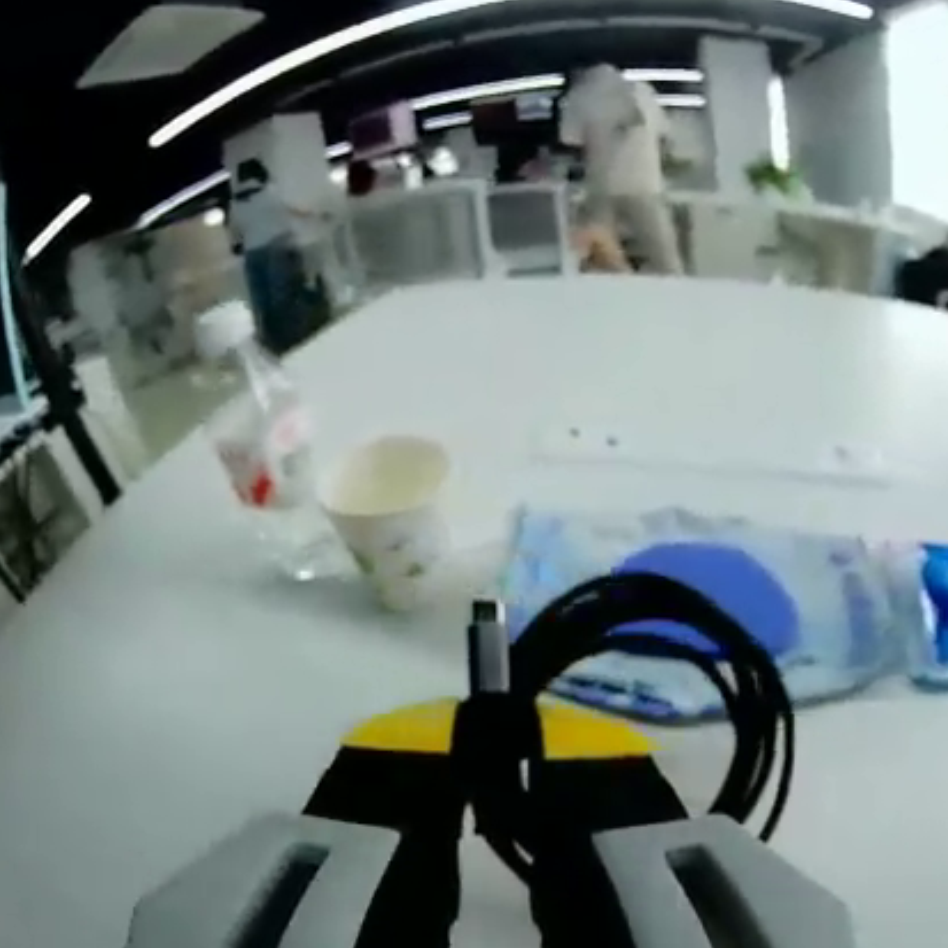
[request] The paper cup length?
[reply] 3.6 inches
[request] the depth at the paper cup?
[reply] 10.5 inches
[request] Edge to edge, how wide is the paper cup?
[reply] 2.1 inches
